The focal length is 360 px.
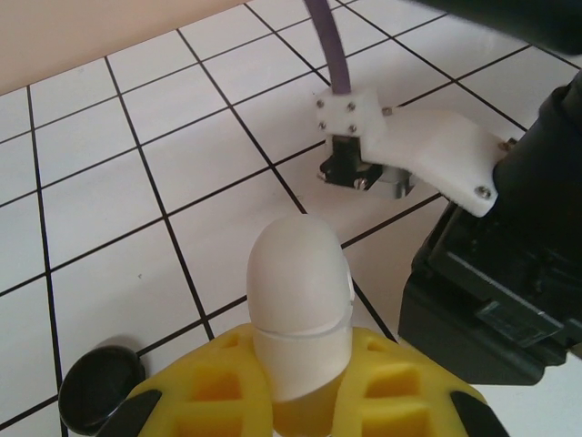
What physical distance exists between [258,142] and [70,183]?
0.597 ft

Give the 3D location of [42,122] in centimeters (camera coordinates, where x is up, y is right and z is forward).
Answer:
(10.9, -27.6, 39.7)

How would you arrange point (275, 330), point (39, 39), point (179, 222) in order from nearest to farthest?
point (275, 330) < point (179, 222) < point (39, 39)

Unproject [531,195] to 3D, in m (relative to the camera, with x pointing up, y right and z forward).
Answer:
(0.008, 0.081, 0.119)

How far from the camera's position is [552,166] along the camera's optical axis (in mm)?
111

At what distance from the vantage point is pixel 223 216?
0.291 m

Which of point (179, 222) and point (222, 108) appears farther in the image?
point (222, 108)

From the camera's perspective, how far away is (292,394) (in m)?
0.067

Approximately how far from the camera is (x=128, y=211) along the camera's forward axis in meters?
0.307

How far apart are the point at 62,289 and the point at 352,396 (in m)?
0.280

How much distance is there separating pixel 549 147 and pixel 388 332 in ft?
0.478

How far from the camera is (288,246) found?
2.65 inches

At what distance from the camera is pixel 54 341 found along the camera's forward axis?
0.248m

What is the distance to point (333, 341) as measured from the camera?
6.6cm

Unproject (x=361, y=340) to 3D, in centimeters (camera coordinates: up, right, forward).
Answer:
(-2.7, 1.6, 8.0)

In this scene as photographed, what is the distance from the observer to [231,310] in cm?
24.4

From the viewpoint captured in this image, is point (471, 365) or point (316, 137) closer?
point (471, 365)

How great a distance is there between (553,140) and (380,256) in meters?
0.153

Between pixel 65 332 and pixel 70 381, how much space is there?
49 millimetres

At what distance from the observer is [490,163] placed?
13.8 centimetres

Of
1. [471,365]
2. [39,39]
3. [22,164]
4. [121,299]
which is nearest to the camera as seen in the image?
[471,365]

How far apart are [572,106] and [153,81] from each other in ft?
1.351

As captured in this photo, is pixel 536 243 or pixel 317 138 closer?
pixel 536 243
